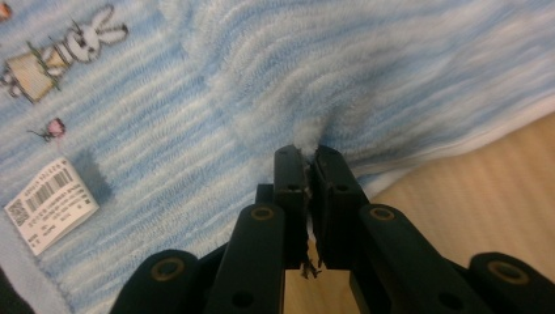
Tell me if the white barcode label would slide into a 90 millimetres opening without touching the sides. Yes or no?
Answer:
yes
